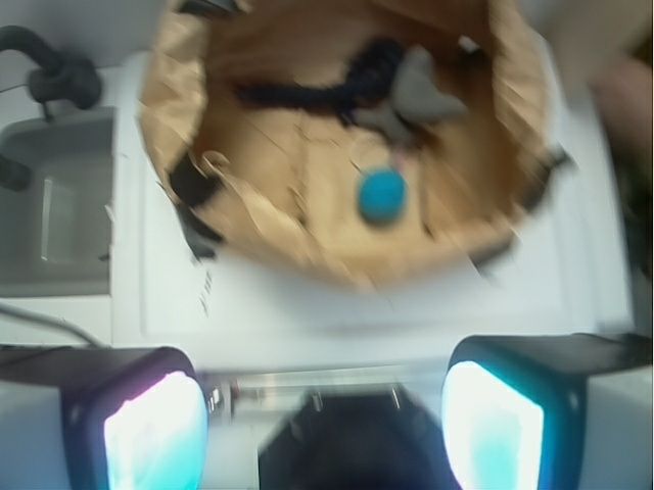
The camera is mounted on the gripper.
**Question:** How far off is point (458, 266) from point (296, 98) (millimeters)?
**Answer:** Close to 199mm.

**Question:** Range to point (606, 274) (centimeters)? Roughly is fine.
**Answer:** Estimated at 28cm.

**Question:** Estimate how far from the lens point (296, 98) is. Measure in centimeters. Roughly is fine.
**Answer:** It's about 29cm away.

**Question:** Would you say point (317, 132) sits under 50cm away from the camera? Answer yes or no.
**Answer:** Yes.

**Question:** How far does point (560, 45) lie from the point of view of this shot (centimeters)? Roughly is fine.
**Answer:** 29cm or so.

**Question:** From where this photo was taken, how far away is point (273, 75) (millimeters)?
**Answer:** Close to 302mm.

